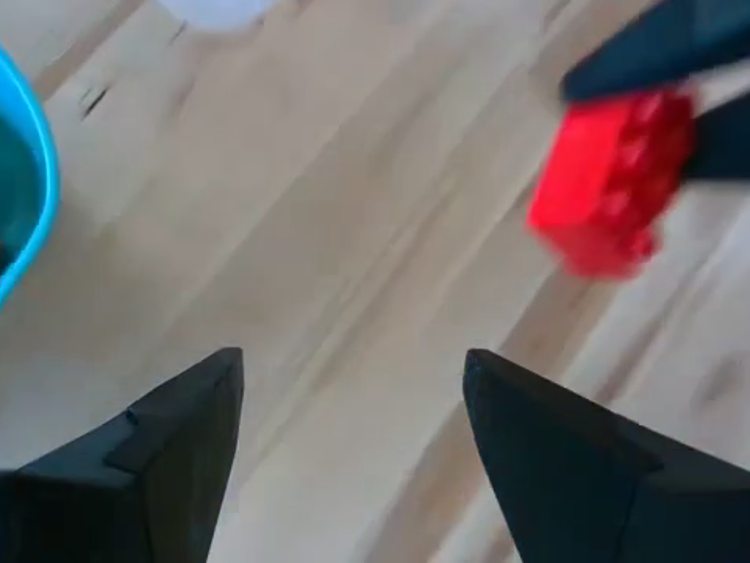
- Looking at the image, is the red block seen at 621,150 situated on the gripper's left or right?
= right
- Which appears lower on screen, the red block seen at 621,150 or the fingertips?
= the fingertips
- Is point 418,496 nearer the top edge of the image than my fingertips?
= no
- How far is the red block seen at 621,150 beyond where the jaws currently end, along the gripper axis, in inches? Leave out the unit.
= 3
